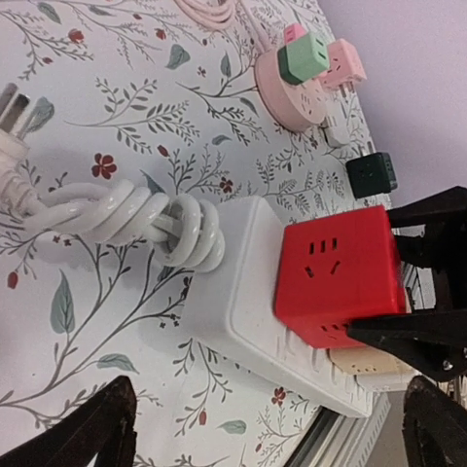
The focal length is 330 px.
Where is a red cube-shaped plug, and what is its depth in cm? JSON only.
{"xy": [341, 274], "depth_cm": 15.4}
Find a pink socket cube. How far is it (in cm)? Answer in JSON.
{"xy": [346, 70], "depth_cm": 42.3}
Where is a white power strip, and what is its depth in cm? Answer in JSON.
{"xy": [228, 313], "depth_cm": 13.2}
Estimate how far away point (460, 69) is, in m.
0.522
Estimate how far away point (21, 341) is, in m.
0.122
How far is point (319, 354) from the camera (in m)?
0.200
